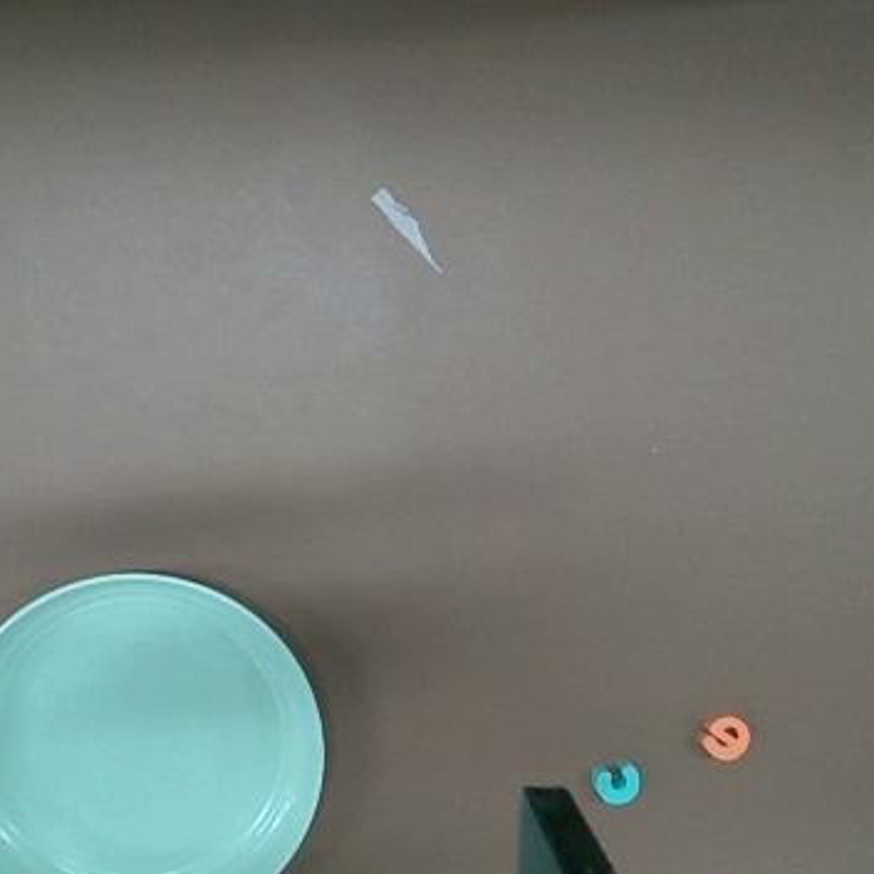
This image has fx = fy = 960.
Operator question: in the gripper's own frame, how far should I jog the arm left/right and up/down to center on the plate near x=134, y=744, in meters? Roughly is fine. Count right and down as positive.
(-0.08, 0.13)

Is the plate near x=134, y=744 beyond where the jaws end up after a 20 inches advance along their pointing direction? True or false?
false

